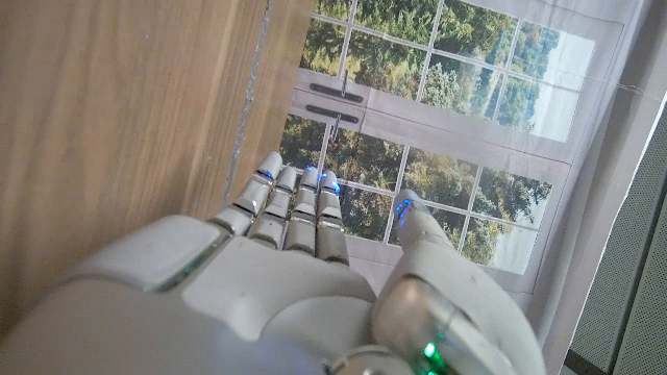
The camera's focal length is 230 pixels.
Prompt: The spot at (x=165, y=197) and the spot at (x=362, y=72): which one is nearer to the camera?
Response: The spot at (x=165, y=197).

Prompt: Need to know how much deeper the spot at (x=599, y=361) is than the spot at (x=614, y=138). In cm, please. No need to be exact.
Response: 46 centimetres.

Prompt: Could you estimate how far the spot at (x=475, y=92) is from the camera, in cm? No need to be exact.
Response: 56 centimetres.

Prompt: What's the length of the vector from the spot at (x=475, y=92) to the spot at (x=375, y=128), in cm? No need to be exact.
Response: 25 centimetres.

Prompt: Looking at this photo, what's the depth of the spot at (x=428, y=174), in cm? No need to be exact.
Response: 57 centimetres.

Prompt: How far into the scene is the spot at (x=375, y=128), counting from the camera, in cm? No need to be exact.
Response: 55 centimetres.

Prompt: In the actual world, the spot at (x=599, y=361) is how far from the spot at (x=428, y=174), in cm? No need to be exact.
Response: 126 centimetres.

Prompt: What's the as-the-crow-flies distance from the spot at (x=362, y=72) to the spot at (x=614, y=138), in cm? No need to be exact.
Response: 63 centimetres.

